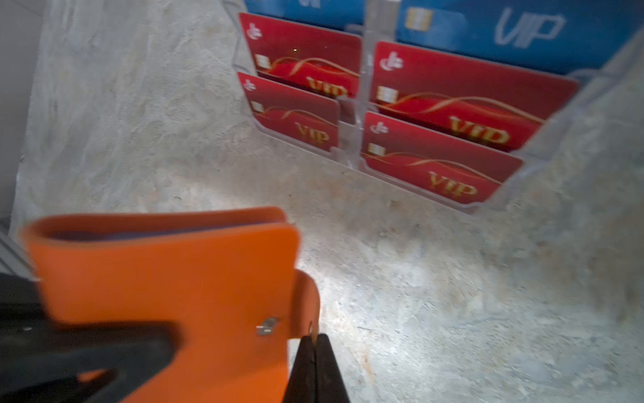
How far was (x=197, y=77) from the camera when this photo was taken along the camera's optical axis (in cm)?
25.4

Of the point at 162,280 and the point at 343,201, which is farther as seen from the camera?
the point at 343,201

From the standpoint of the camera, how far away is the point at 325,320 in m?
0.198

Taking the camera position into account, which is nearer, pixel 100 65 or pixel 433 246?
pixel 433 246

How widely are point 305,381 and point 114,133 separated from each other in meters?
0.376

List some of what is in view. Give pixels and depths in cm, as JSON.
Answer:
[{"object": "main cover", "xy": [164, 277], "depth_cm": 6.5}]

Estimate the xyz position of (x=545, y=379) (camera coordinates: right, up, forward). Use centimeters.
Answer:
(14.8, -11.0, 15.3)

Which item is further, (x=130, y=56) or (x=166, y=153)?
(x=130, y=56)

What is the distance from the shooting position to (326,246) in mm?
201

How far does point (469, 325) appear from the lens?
167 mm

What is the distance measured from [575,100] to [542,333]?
136 mm

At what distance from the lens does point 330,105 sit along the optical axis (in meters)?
0.157

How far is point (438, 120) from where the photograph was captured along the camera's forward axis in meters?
0.139

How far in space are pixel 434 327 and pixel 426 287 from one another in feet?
0.093

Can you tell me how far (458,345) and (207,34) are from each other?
0.356 metres

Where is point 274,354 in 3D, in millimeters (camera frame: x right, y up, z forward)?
(-21, -64, 98)

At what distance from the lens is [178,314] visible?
0.072 metres

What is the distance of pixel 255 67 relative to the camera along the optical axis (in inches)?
7.06
